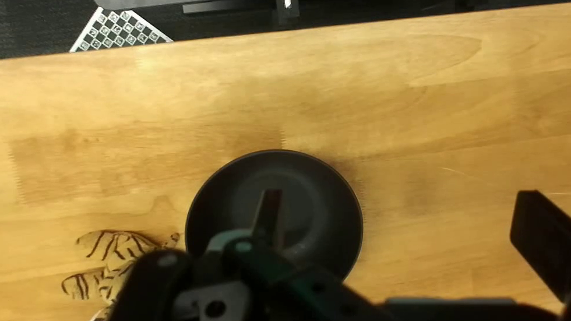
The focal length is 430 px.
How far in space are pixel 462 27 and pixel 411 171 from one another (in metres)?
0.164

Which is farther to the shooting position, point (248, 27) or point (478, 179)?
point (248, 27)

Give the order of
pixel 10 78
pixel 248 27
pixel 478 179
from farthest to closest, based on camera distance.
pixel 248 27 > pixel 478 179 > pixel 10 78

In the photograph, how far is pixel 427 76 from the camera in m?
0.451

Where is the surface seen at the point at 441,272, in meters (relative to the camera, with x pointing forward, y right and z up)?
(0.509, 0.190, -0.137)

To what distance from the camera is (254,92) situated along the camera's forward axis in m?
0.447

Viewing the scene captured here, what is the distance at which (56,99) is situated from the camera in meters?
0.440

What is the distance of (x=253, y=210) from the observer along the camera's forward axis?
0.476 metres

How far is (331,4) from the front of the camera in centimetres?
115.8

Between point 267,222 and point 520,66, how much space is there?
435 mm

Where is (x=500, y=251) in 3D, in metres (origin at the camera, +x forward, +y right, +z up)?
(0.507, 0.264, -0.112)

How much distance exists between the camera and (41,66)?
432 millimetres

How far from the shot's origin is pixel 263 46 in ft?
1.433

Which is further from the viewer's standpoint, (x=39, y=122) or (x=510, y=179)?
(x=510, y=179)

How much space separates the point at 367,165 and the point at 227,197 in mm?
158

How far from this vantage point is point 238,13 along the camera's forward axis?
1.172 m

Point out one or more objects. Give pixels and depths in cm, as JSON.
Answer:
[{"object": "tiger", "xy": [119, 246], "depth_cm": 47.5}, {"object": "bowl", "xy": [320, 197], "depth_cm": 47.2}]

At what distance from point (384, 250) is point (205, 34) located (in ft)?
2.896
